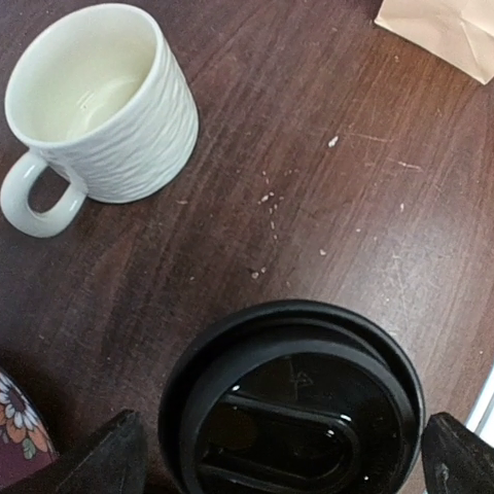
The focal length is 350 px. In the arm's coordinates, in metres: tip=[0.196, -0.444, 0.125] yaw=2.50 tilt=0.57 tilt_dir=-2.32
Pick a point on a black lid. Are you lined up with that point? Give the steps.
Black lid: at (294, 396)
Where the gripper would land: (285, 436)
Error right in the picture ≈ 0.002 m
Error up in the picture ≈ 0.013 m
Picture right, in the arm's axes = (cos(yaw), sin(yaw)) = (cos(2.50), sin(2.50)) = (-0.801, 0.598)
Picture up, in the arm's axes = (-sin(yaw), cos(yaw)) = (-0.598, -0.801)
Move = error right * picture right + error up * picture up = 0.002 * (-0.801, 0.598) + 0.013 * (-0.598, -0.801) = (-0.009, -0.009) m
New position = tip + move = (0.196, -0.444) + (-0.009, -0.009) = (0.187, -0.453) m
Length of the move = sqrt((-0.009)^2 + (-0.009)^2) = 0.013 m
Lined up (within 0.02 m)? 0.013 < 0.02, so yes
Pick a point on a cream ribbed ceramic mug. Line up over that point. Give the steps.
Cream ribbed ceramic mug: at (100, 103)
Where the gripper would land: (285, 436)
Error right in the picture ≈ -0.124 m
Error up in the picture ≈ 0.172 m
Picture right, in the arm's axes = (cos(yaw), sin(yaw)) = (cos(2.50), sin(2.50)) = (-0.801, 0.598)
Picture up, in the arm's axes = (-sin(yaw), cos(yaw)) = (-0.598, -0.801)
Move = error right * picture right + error up * picture up = -0.124 * (-0.801, 0.598) + 0.172 * (-0.598, -0.801) = (-0.004, -0.212) m
New position = tip + move = (0.196, -0.444) + (-0.004, -0.212) = (0.192, -0.656) m
Length of the move = sqrt((-0.004)^2 + (-0.212)^2) = 0.212 m
Lined up to begin with (within 0.02 m)? 0.212 >= 0.02, so no
